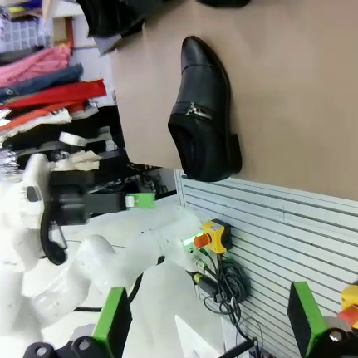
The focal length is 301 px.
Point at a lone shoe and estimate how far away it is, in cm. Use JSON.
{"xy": [204, 108], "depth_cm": 47.8}
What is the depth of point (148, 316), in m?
1.369
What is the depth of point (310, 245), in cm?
62.7
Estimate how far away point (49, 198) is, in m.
0.427
